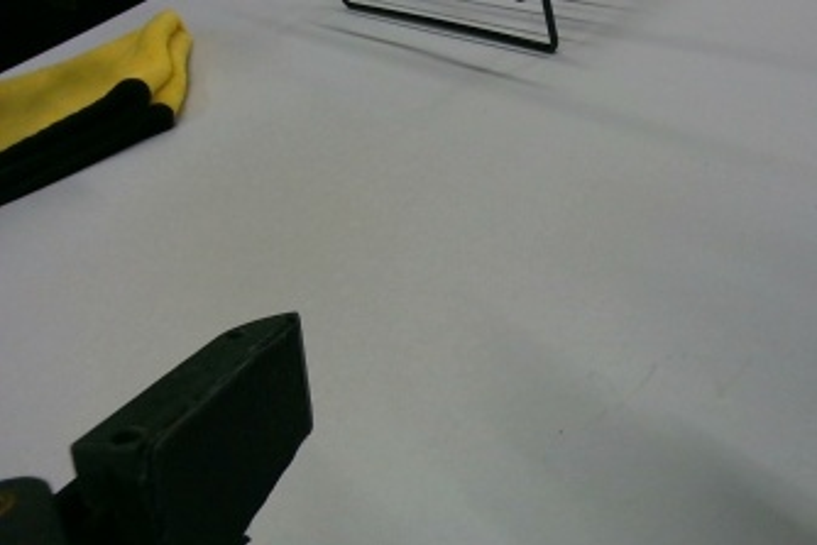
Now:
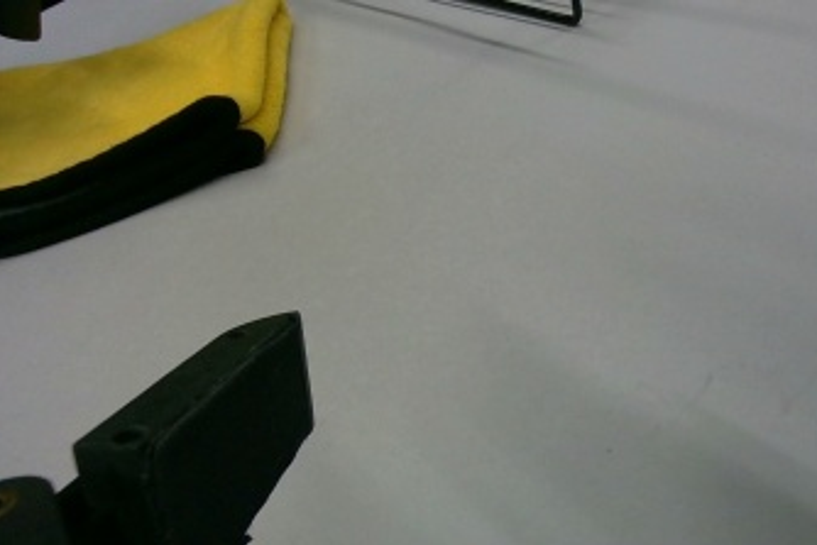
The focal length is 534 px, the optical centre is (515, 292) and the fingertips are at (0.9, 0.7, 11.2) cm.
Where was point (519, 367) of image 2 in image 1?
[490, 362]
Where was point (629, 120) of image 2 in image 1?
[598, 139]
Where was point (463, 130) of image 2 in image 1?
[446, 148]
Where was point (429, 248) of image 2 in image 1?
[410, 254]
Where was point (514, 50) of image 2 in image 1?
[497, 75]
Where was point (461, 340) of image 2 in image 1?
[436, 338]
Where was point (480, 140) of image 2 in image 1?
[461, 157]
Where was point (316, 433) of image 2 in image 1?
[315, 433]
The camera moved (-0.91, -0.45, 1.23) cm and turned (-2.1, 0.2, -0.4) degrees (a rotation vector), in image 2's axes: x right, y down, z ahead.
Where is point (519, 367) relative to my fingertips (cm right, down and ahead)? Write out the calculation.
Same point in image 1: (490, 362)
Lens distortion: small
With the camera's turn undone = (490, 362) rotated by (2.1, -0.2, 0.4) degrees = (488, 342)
Disparity in x = 488 - 519 = -31 px
Pixels from centre = 488 - 515 = -27 px
Depth = (focal length * move right - pixels from centre * move ahead) / disparity = (534 * (-0.91) - (-27) * 1.23) / (-31) = (-485.94 - (-33.21)) / (-31) = -452.73 / (-31) = 14.6 cm
Right of the camera = (x - centre x) * depth / focal length = (519 - 515) * 14.6 / 534 = 0.1 cm
Down from the camera = (y - centre y) * depth / focal length = (367 - 292) * 14.6 / 534 = 2.1 cm
Offset = (right, down, depth) - fingertips = (0.1, 2.1, 14.6) - (0.9, 0.7, 11.2) = (-0.8, 1.4, 3.4) cm
Would closing now pinch that exact spot? no
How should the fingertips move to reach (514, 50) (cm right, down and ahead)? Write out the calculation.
Same point in image 1: (497, 75)
Lens distortion: small
With the camera's turn undone = (497, 75) rotated by (2.1, -0.2, 0.4) degrees = (496, 52)
Disparity in x = 496 - 514 = -18 px
Pixels from centre = 496 - 515 = -19 px
Depth = (focal length * move right - pixels from centre * move ahead) / disparity = (534 * (-0.91) - (-19) * 1.23) / (-18) = (-485.94 - (-23.37)) / (-18) = -462.57 / (-18) = 25.7 cm
Right of the camera ~ 0.0 cm
Down from the camera ~ -11.8 cm
Offset = (right, down, depth) - fingertips = (0.0, -11.8, 25.7) - (0.9, 0.7, 11.2) = (-0.9, -12.5, 14.5) cm
Would closing now pinch that exact spot? no
